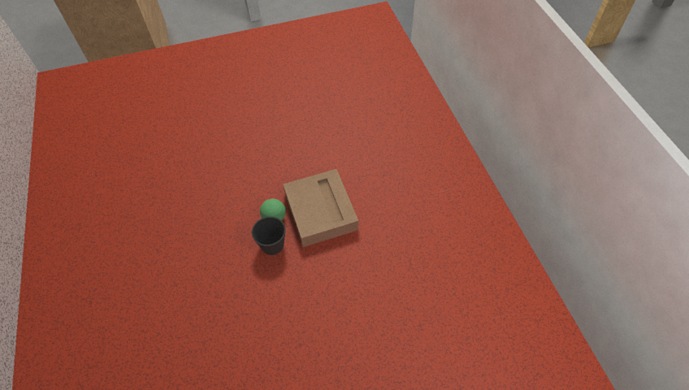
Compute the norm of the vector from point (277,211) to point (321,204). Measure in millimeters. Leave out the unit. 98
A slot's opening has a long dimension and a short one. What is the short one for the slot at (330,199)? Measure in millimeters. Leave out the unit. 23
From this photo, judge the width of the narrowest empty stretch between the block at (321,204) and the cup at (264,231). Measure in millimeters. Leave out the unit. 29
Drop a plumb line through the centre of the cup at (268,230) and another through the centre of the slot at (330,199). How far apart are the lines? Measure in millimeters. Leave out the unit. 155
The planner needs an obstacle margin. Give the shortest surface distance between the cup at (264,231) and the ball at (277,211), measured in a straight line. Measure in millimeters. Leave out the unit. 10
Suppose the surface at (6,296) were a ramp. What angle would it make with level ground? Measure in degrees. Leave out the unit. 90
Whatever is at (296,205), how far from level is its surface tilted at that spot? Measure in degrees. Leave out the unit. 0
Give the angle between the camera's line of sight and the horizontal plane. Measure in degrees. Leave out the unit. 55
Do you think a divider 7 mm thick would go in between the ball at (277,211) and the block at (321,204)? Yes
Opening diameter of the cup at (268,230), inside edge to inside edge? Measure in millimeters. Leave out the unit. 65
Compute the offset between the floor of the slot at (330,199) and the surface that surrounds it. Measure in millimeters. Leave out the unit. 9
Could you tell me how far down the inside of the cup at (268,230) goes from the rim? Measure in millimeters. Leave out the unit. 57
